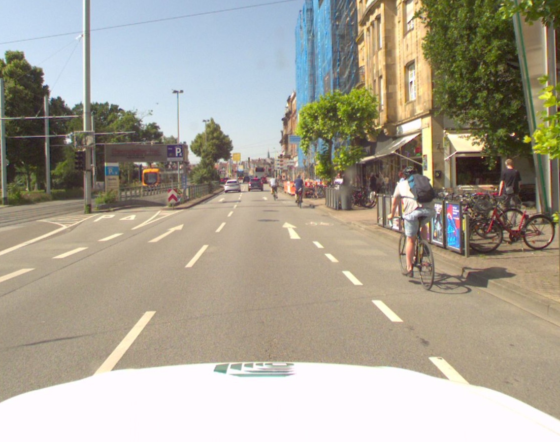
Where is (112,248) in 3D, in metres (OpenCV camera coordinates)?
(-4.09, 0.65, 11.76)

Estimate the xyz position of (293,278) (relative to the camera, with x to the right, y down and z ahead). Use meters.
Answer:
(0.18, 0.86, 7.74)

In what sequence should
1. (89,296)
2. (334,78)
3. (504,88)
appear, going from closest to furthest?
(89,296) → (504,88) → (334,78)

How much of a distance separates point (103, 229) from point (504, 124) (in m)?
15.5

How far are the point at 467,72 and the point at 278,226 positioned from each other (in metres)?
9.80

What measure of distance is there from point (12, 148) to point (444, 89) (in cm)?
4252

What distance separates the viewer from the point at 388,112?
2788cm

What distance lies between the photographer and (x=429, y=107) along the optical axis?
22970mm

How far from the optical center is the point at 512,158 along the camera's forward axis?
13.7 m

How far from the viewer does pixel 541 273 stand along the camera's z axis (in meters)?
7.55

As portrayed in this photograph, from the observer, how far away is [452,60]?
19.3m

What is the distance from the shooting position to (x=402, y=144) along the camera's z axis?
28117mm

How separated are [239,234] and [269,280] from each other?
6.29m

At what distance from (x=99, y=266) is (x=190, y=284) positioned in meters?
2.94

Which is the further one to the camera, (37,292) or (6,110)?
(6,110)

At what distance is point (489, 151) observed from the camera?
19.6 metres

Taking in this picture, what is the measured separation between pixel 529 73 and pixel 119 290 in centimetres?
1223

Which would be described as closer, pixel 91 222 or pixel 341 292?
pixel 341 292

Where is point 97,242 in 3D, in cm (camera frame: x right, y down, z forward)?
(-502, 57, 1326)

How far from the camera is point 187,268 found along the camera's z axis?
872 centimetres

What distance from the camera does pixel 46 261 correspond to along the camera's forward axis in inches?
405

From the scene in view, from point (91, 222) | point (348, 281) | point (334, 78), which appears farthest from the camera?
point (334, 78)

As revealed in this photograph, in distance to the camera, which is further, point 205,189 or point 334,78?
point 205,189
